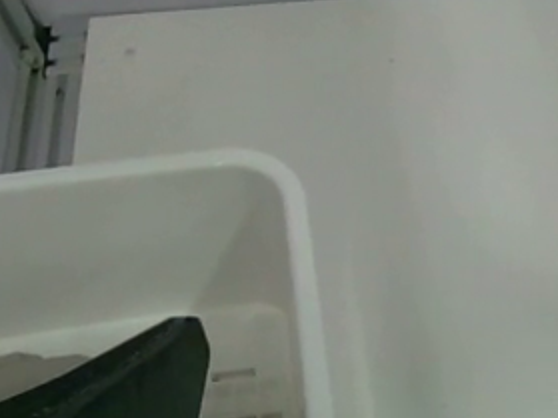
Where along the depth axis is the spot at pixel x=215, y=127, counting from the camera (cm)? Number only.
67.3
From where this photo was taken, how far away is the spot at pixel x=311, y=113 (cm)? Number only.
66.8
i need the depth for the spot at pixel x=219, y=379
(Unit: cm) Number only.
52.8
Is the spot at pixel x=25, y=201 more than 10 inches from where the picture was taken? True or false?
true
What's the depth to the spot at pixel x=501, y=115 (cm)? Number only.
64.1
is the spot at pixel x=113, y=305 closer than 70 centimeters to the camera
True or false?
true
